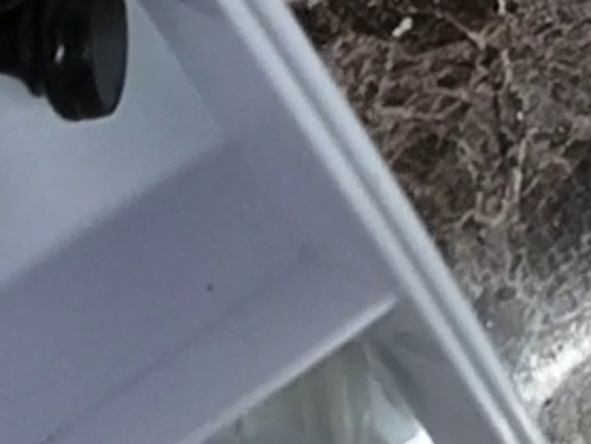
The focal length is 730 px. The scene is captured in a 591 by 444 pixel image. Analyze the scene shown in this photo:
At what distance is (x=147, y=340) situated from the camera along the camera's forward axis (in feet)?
0.313

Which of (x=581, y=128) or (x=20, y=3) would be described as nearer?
(x=20, y=3)

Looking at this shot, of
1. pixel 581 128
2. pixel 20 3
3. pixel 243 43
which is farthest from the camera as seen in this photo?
pixel 581 128

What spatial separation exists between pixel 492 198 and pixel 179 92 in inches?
1.96

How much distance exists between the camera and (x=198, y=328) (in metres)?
0.096

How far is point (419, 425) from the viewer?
10.4cm

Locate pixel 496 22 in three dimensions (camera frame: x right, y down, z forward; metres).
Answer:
(0.031, -0.031, 0.108)

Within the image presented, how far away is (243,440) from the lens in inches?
3.93

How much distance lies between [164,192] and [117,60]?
0.019m

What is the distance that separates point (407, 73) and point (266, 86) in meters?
0.048

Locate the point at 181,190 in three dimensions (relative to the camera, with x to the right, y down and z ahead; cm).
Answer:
(-1.5, -0.4, 9.5)

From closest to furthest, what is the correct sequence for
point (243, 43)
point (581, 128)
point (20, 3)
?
1. point (243, 43)
2. point (20, 3)
3. point (581, 128)

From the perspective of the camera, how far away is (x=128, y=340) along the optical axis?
0.312 ft

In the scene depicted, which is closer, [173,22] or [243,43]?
[243,43]

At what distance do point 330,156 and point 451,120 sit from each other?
0.051 meters

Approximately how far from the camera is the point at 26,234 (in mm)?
91

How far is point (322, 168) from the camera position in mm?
64

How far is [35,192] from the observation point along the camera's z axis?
91mm

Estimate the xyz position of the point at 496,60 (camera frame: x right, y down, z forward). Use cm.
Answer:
(3.1, -2.5, 10.8)

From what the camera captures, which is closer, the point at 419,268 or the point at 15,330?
the point at 419,268

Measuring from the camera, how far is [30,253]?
0.092 meters

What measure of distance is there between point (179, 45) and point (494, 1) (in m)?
0.050

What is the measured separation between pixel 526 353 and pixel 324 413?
35 mm
